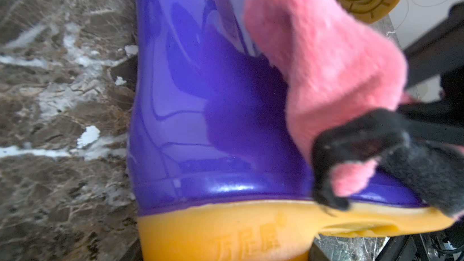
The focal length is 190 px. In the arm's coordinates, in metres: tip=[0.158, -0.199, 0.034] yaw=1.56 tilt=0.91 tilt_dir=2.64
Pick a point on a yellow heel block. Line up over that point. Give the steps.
Yellow heel block: pixel (216, 249)
Going straight down, the gripper lands at: (221, 246)
Gap right in the picture ≈ -0.017 m
Gap up in the picture ≈ 0.005 m
Picture right, in the arm's axes = (cos(yaw), sin(yaw)) = (cos(1.56), sin(1.56)) = (0.011, 1.000)
Picture up, in the arm's axes = (-sin(yaw), cos(yaw)) = (-1.000, 0.011)
Move = gap right × picture right + gap up × picture up = -0.017 × (0.011, 1.000) + 0.005 × (-1.000, 0.011) = (-0.005, -0.017) m
New position = tip + move = (0.158, -0.199) + (-0.005, -0.017) = (0.153, -0.216) m
Distance to move = √((-0.005)² + (-0.017)²) = 0.018 m
Lined up before the move (within 0.02 m)? 0.018 < 0.02, so yes
